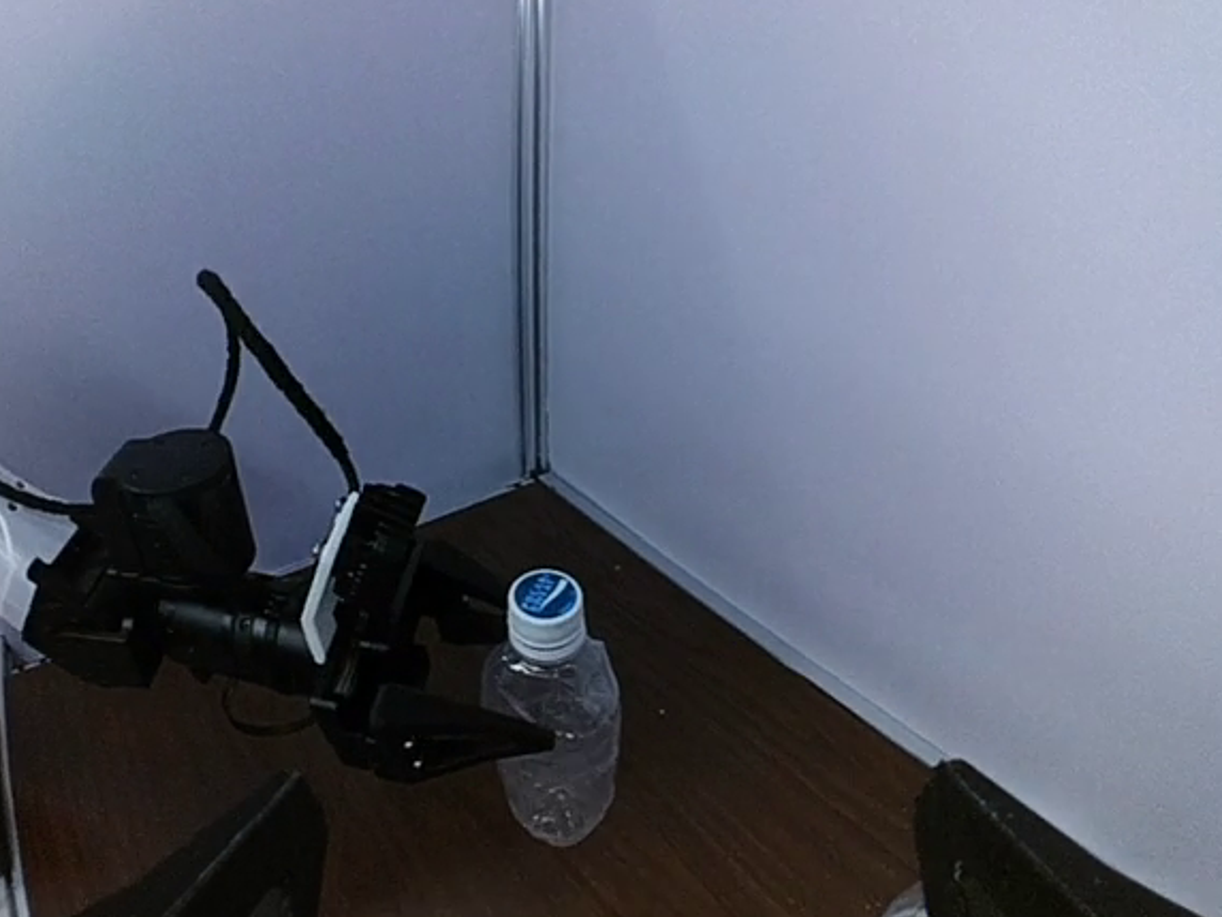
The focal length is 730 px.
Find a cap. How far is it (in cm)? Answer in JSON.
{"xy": [545, 618], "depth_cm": 27.1}
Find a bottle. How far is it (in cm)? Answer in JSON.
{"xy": [550, 676], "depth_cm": 29.2}
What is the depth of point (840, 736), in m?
0.585
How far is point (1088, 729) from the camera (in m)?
0.451
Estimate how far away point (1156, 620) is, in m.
0.395
